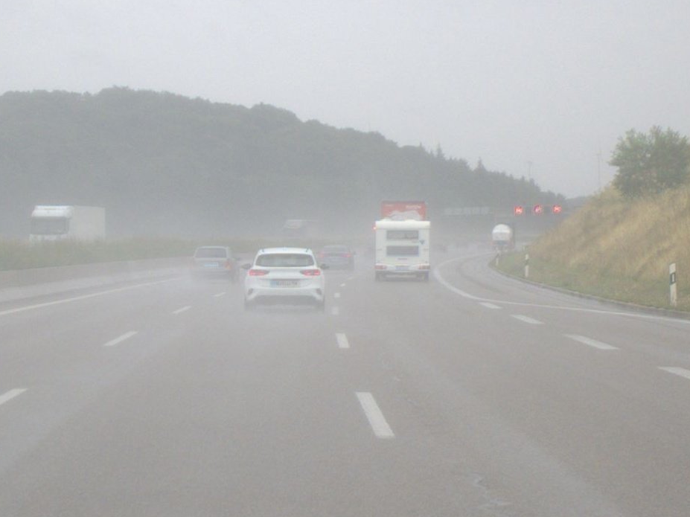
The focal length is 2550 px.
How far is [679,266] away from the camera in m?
57.9

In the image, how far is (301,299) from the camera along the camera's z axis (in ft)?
180

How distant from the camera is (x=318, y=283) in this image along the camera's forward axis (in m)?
54.7

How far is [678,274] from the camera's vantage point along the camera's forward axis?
57.9 metres

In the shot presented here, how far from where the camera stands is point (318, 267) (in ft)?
180

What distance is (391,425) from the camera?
70.9 ft
